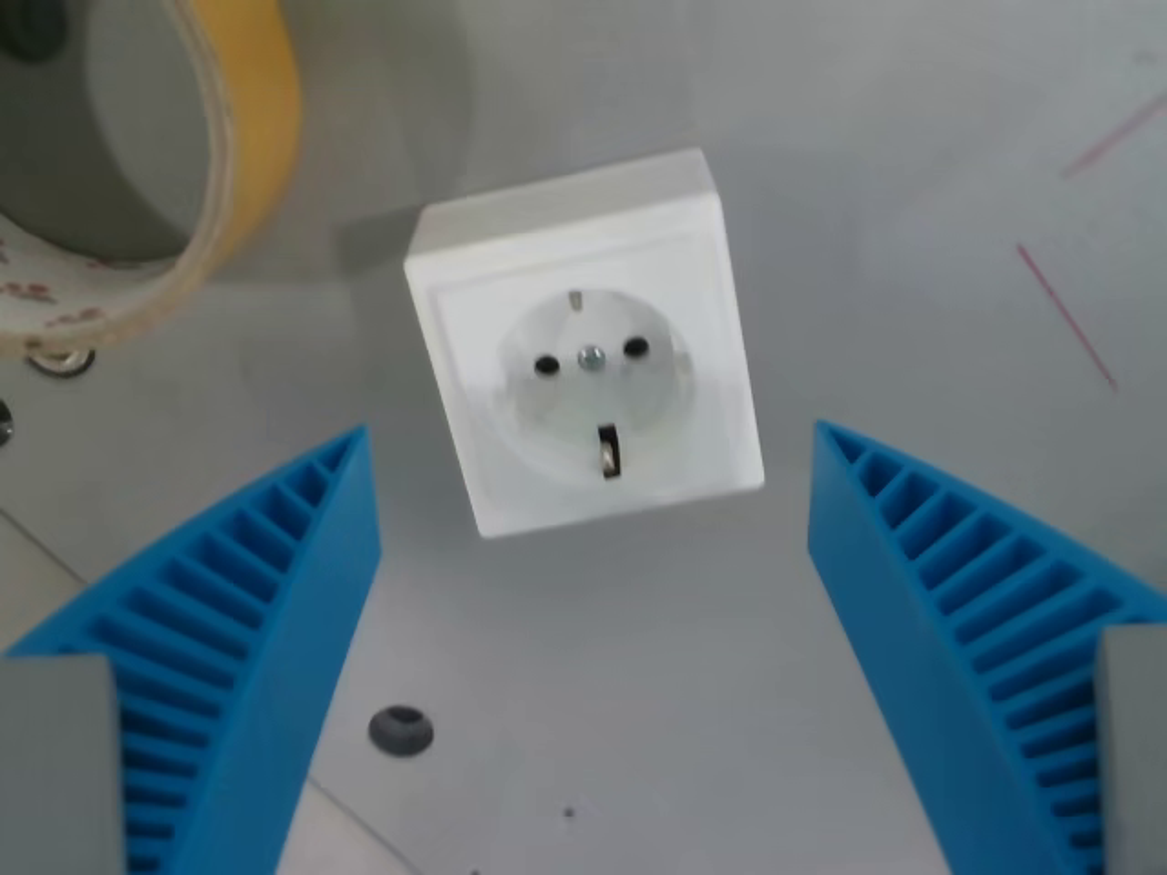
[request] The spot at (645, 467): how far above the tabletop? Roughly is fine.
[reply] 5 centimetres.
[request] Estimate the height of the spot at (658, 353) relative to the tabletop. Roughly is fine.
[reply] 4 centimetres.
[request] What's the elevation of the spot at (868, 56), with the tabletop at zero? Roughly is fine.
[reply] 0 centimetres.
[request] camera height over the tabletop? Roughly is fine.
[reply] 25 centimetres.
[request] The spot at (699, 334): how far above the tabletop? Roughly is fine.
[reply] 5 centimetres.
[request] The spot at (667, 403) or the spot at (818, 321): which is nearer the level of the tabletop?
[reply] The spot at (818, 321).
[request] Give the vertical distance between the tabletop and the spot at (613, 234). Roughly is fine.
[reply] 5 centimetres.
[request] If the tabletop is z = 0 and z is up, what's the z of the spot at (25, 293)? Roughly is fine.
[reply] 3 centimetres.
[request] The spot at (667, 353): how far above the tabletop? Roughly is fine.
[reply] 4 centimetres.
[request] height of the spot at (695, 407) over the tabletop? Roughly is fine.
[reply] 5 centimetres.
